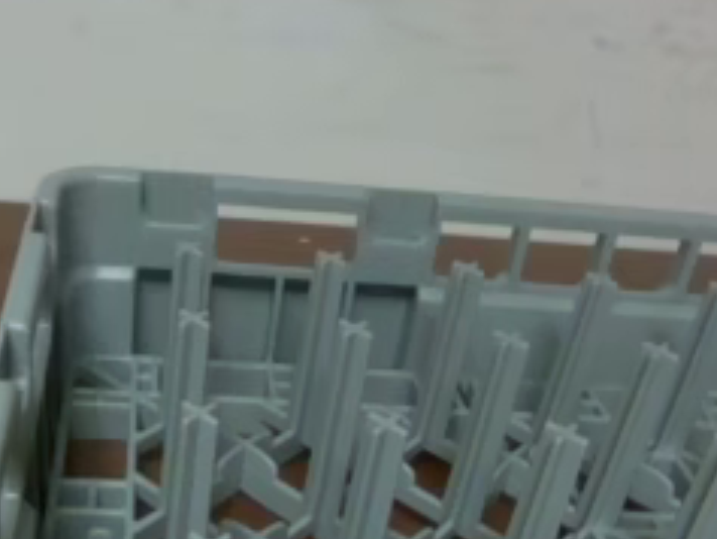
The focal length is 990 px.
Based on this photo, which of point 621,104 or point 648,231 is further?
point 621,104

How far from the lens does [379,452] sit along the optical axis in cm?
28.6

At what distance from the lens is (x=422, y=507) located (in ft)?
1.23

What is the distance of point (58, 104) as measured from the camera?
0.57m

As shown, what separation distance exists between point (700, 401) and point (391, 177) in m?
0.27

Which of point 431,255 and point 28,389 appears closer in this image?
point 28,389

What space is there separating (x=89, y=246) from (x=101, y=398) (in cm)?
6.2

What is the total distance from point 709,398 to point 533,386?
0.264 feet

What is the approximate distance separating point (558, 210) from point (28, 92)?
315 mm

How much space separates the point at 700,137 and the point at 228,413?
40.5 cm

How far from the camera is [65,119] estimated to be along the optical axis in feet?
1.89

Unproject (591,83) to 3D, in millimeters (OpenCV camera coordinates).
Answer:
(139, -112, 634)

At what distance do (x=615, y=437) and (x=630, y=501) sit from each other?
0.04 meters

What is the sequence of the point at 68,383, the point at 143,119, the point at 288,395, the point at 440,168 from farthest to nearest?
the point at 440,168 → the point at 143,119 → the point at 288,395 → the point at 68,383

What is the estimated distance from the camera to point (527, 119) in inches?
25.09

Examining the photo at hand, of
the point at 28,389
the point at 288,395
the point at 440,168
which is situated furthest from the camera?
the point at 440,168

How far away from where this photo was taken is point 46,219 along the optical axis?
346 millimetres

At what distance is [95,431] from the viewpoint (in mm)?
388

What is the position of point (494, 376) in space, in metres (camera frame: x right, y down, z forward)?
(0.049, 0.040, 0.369)

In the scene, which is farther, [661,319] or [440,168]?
[440,168]

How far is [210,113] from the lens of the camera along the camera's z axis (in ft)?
1.95

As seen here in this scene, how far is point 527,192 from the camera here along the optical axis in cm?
66.1

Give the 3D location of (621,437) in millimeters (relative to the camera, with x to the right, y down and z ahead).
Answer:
(99, 65, 387)
